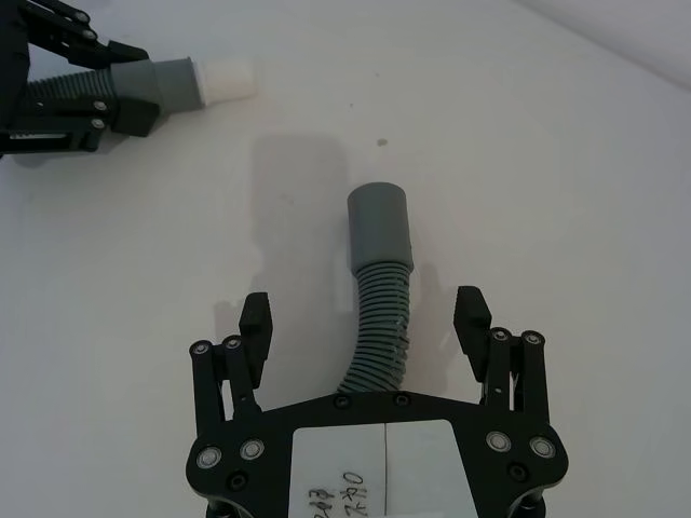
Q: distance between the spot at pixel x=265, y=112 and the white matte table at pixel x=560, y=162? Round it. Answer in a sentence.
It's about 18 centimetres.
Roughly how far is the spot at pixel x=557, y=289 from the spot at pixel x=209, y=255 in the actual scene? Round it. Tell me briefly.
Estimated: 18 centimetres.
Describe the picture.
Above a white surface, an open black gripper is positioned around a grey ribbed hose, while another black gripper at the upper left holds a similar hose with a white end piece.
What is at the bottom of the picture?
A black two-fingered gripper
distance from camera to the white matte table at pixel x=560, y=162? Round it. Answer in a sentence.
That's 25 centimetres.
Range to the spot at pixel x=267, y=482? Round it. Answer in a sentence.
I'd estimate 10 centimetres.
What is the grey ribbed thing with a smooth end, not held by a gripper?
It looks like a flexible corrugated hose with a smooth cuff.
